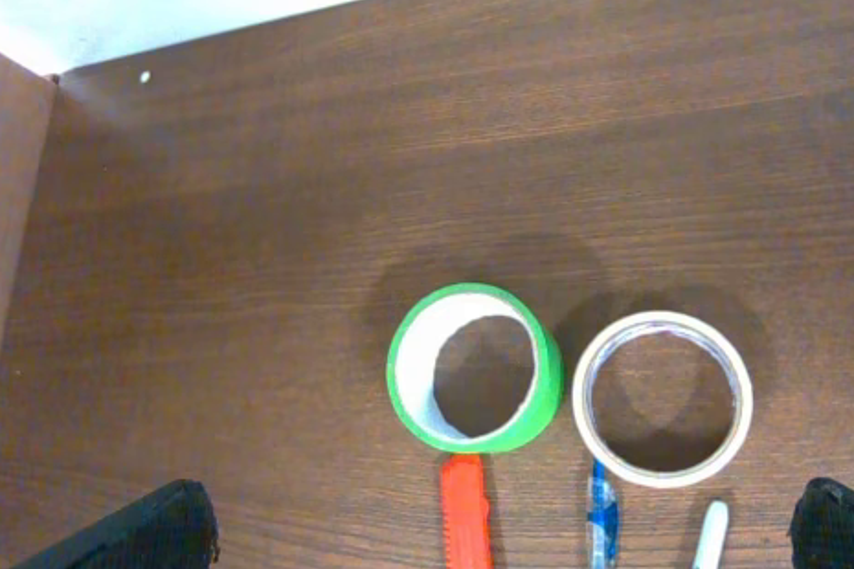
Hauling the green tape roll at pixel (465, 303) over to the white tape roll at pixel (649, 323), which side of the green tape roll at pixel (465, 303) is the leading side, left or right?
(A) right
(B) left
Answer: (A) right
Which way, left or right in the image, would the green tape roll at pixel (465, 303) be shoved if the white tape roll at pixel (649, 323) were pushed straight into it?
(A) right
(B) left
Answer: (B) left
